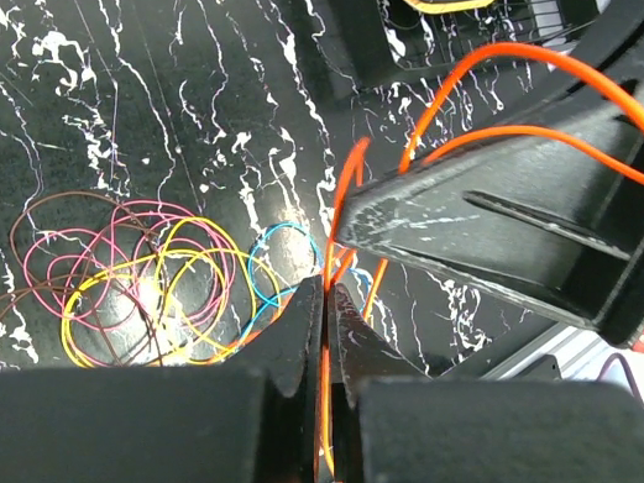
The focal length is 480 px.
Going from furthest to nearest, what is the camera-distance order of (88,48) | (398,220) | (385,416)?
(88,48) > (398,220) > (385,416)

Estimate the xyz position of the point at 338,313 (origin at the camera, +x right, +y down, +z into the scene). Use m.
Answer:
(0.004, 0.017, 0.112)

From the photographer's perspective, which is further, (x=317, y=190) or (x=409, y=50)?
(x=409, y=50)

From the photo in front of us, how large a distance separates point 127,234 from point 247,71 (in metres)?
0.173

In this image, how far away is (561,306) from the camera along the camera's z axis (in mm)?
140

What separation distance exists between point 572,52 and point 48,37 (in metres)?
0.350

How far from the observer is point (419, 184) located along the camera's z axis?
0.128 meters

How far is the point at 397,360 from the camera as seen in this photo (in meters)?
0.085

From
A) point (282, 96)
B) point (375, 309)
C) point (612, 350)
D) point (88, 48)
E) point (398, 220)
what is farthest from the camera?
point (612, 350)

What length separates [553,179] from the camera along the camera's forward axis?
0.132 metres

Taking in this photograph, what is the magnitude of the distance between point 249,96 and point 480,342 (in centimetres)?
36.4

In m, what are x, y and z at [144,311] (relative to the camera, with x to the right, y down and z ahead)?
(-0.134, 0.053, 0.367)

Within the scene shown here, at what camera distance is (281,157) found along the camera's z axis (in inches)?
16.97

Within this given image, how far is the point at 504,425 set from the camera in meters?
0.032

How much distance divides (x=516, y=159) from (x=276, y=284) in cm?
31.2

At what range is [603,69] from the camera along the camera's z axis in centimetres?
13.3

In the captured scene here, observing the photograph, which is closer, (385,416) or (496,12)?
(385,416)

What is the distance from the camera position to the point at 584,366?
630 mm

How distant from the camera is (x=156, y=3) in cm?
38.4

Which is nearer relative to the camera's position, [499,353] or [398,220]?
[398,220]

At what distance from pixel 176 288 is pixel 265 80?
19.6cm

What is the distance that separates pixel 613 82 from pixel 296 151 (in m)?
0.333

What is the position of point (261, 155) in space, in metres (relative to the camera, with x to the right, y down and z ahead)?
(-0.053, -0.076, 0.422)
